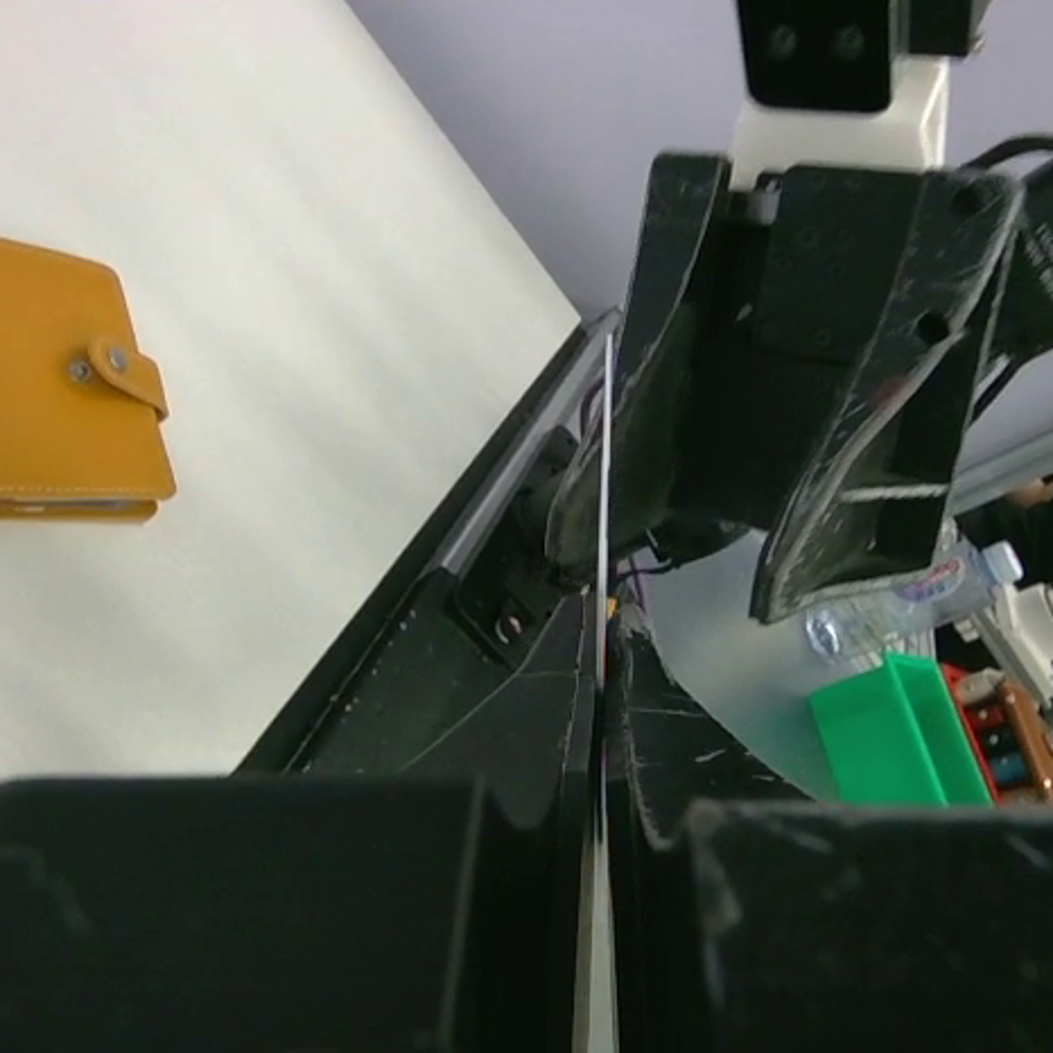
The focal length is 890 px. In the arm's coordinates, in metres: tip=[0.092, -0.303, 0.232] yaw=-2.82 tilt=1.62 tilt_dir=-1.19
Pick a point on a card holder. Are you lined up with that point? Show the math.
Card holder: at (41, 396)
Spot straight below the gripper: (38, 919)
Error right in the picture ≈ -0.078 m
Error up in the picture ≈ 0.151 m
Picture right, in the arm's axes = (cos(yaw), sin(yaw)) = (cos(-2.82), sin(-2.82)) = (-0.949, -0.316)
Picture up, in the arm's axes = (-sin(yaw), cos(yaw)) = (0.316, -0.949)
Move = error right * picture right + error up * picture up = -0.078 * (-0.949, -0.316) + 0.151 * (0.316, -0.949) = (0.122, -0.119) m
Target = tip + move = (0.092, -0.303) + (0.122, -0.119) = (0.214, -0.422) m
Length of the move = sqrt(0.122^2 + (-0.119)^2) = 0.170 m
Lined up (within 0.02 m)? 0.170 >= 0.02, so no
